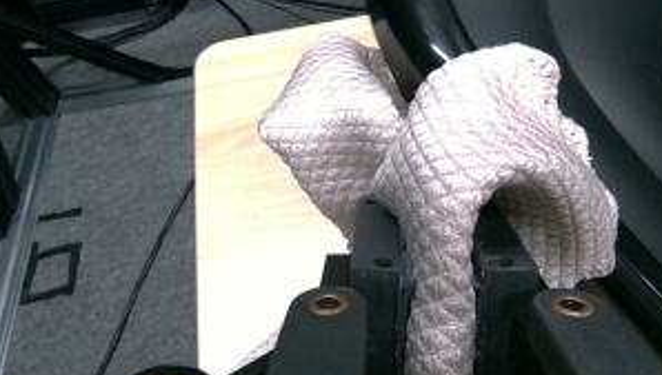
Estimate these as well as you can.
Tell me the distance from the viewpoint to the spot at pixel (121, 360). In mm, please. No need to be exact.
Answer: 942 mm.
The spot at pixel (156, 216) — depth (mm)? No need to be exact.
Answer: 1104 mm.
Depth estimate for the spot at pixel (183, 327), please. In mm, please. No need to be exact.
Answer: 956 mm.
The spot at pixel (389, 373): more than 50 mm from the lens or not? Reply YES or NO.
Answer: YES.
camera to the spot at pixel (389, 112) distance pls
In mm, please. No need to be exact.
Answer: 102 mm.
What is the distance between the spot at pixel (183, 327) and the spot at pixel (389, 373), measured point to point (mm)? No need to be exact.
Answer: 955 mm.
